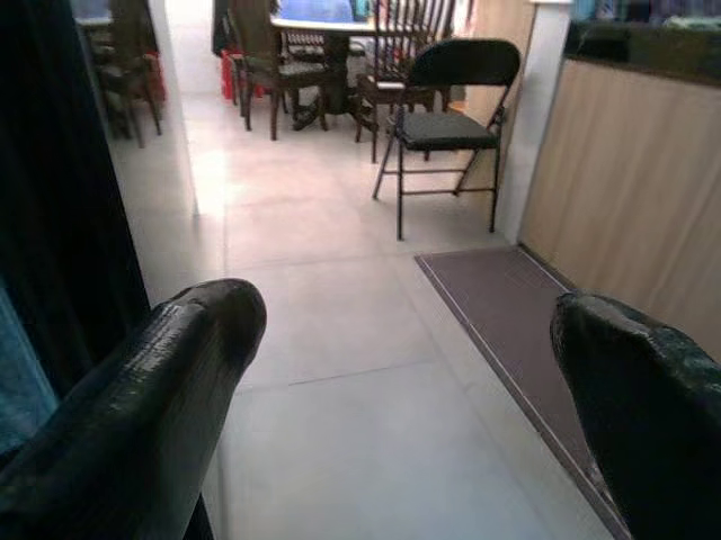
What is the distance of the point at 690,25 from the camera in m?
1.067

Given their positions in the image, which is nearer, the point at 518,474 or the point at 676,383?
the point at 676,383

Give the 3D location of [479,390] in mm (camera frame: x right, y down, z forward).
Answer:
(303, 308, 1151)

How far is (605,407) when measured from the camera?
0.271 ft

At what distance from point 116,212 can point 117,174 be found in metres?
0.025

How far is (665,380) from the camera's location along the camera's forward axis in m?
0.069

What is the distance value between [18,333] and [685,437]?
37.2 cm

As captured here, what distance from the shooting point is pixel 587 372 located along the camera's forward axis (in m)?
0.089

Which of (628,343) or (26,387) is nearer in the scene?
(628,343)

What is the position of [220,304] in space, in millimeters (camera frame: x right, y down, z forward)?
(-25, 7, 84)

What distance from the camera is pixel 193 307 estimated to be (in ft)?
0.257

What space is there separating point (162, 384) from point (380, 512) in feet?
3.056

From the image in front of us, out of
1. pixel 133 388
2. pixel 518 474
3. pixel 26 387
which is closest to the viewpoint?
pixel 133 388

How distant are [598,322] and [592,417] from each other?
0.018 m

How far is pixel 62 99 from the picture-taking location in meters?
0.264

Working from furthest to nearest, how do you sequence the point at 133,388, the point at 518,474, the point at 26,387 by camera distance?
the point at 518,474, the point at 26,387, the point at 133,388

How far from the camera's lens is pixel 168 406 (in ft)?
0.206

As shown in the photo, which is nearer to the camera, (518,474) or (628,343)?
(628,343)

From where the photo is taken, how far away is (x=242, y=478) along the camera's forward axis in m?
0.923

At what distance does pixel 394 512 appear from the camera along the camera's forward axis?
0.877 meters

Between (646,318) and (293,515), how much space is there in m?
0.927

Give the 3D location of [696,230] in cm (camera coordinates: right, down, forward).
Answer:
(83.0, -9.5, 111.7)

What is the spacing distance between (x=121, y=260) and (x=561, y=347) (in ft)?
1.031
